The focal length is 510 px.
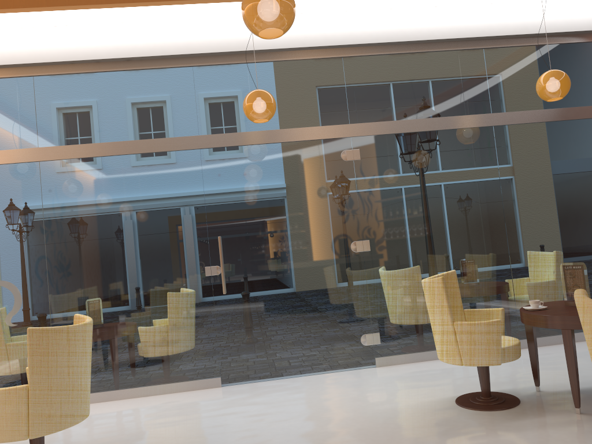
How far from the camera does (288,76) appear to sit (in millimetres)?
5593

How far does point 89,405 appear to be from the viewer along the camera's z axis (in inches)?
136

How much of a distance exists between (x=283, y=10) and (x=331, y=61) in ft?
10.1

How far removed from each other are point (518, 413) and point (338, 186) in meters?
2.82

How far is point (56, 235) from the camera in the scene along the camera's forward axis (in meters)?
5.24

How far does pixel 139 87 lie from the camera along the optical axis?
5.43 m

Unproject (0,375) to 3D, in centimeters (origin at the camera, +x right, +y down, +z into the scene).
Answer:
(-293, 153, 510)

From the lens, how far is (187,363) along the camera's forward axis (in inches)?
208

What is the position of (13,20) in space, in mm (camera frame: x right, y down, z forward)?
(-2808, -2004, 5098)

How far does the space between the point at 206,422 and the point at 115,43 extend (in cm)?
386

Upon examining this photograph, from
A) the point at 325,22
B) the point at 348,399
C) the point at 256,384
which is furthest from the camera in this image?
the point at 325,22

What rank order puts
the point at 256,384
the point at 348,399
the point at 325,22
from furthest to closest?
the point at 325,22, the point at 256,384, the point at 348,399

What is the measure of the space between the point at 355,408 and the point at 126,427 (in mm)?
1909

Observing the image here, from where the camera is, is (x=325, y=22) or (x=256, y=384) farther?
(x=325, y=22)

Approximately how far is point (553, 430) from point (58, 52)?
18.1 feet

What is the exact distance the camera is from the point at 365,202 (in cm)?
558

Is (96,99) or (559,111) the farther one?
(559,111)

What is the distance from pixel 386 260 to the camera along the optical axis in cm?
556

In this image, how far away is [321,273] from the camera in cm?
548

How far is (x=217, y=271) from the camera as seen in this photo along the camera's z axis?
537 cm

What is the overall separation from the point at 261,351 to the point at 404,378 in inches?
58.3

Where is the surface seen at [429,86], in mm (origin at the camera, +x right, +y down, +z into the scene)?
(1500, -1519, 5745)

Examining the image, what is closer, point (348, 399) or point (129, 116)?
point (348, 399)
